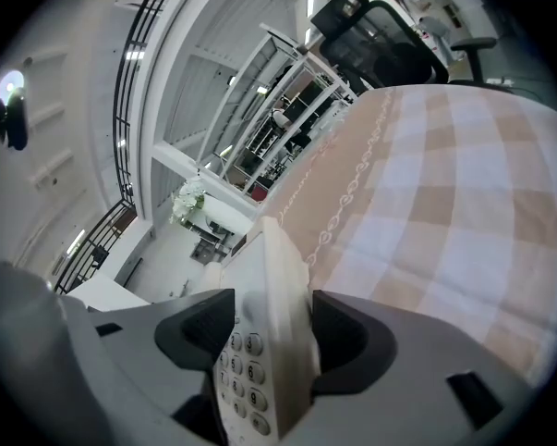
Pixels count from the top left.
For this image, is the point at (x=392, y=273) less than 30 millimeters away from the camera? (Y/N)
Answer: N
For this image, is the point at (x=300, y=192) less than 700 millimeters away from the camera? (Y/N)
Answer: Y
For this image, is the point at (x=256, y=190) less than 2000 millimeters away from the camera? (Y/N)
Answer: N
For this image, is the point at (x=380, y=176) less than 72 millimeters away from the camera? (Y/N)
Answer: N
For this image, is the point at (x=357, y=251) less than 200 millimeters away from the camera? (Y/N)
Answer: Y
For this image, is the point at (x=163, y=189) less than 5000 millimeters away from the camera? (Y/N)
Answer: Y
